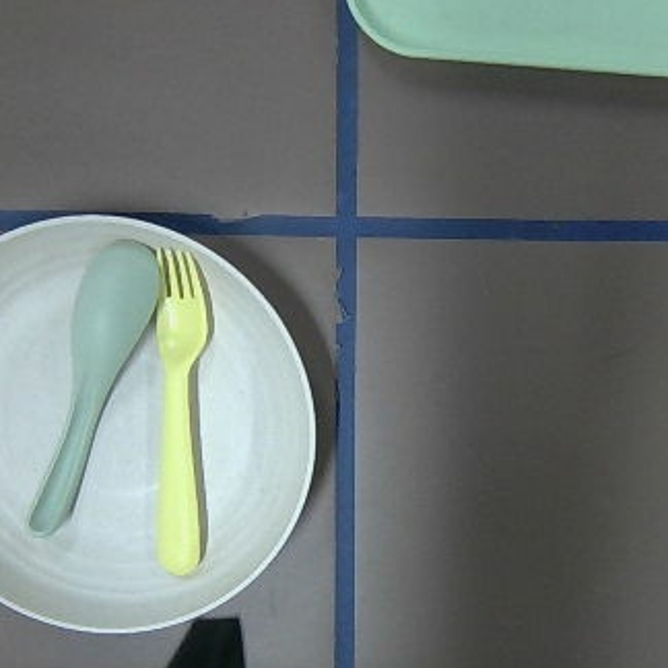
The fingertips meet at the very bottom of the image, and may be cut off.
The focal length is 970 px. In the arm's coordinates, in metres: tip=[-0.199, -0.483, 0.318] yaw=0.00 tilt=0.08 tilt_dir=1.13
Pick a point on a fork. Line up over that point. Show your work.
Fork: pixel (182, 312)
Spot straight below the gripper: (478, 399)
Gap right in the picture ≈ -0.139 m
Gap up in the picture ≈ 0.045 m
Picture right, in the arm's axes = (cos(yaw), sin(yaw)) = (cos(0.00), sin(0.00)) = (1.000, 0.000)
Picture up, in the arm's axes = (-sin(yaw), cos(yaw)) = (0.000, 1.000)
Move = gap right · picture right + gap up · picture up = -0.139 · (1.000, 0.000) + 0.045 · (0.000, 1.000) = (-0.139, 0.045) m
New position = tip + move = (-0.199, -0.483) + (-0.139, 0.045) = (-0.338, -0.438) m
Distance to move = √((-0.139)² + 0.045²) = 0.146 m
Lined up before moving (within 0.02 m)? 0.146 ≥ 0.02, so no
